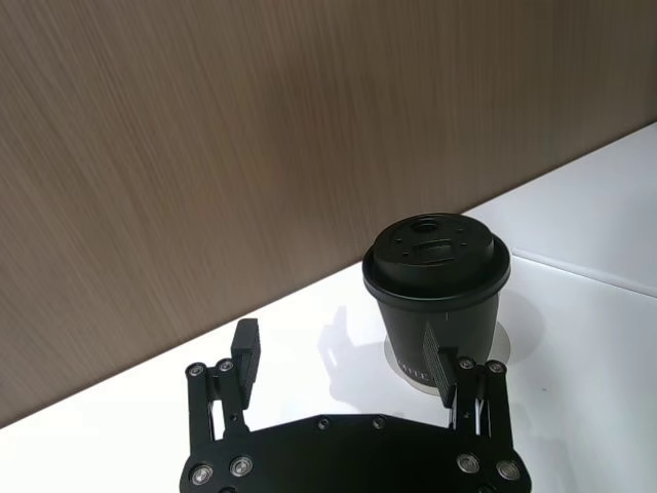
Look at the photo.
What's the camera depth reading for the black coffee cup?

20.6 cm

